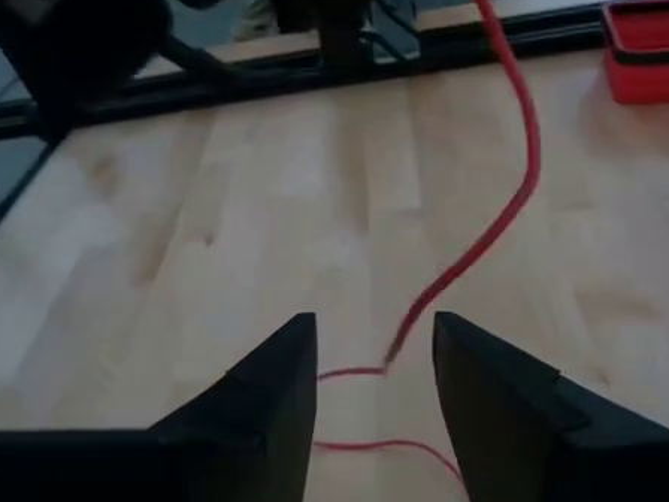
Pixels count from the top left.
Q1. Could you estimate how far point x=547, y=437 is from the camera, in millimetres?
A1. About 59mm.

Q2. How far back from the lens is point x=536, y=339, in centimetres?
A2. About 28.6cm.

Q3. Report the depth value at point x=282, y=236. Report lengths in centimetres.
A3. About 38.9cm.

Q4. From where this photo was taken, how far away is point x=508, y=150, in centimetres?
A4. About 41.7cm.

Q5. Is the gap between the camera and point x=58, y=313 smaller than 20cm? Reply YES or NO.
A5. NO.

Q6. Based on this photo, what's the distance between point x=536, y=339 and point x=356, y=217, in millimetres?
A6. About 167mm.

